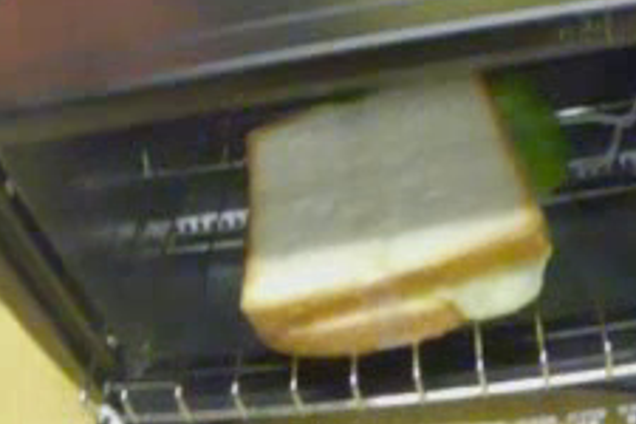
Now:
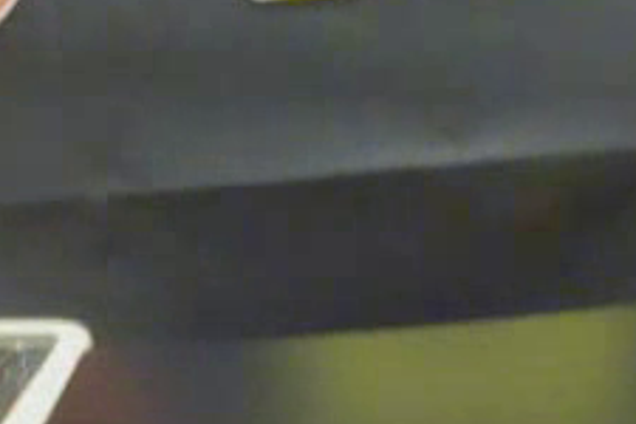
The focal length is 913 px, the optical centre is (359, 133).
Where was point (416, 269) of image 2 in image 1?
out of view
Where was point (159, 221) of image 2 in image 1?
out of view
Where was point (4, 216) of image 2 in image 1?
out of view
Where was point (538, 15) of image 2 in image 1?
out of view
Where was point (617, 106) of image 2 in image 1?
out of view
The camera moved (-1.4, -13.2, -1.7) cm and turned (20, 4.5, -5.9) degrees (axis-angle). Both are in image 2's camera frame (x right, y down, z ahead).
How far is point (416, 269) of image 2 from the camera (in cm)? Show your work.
Same point in image 1: out of view, so can't triangulate
Depth by eye ≈ 75.1 cm
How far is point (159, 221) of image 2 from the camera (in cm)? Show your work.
Same point in image 1: out of view, so can't triangulate
Depth by eye ≈ 74.8 cm
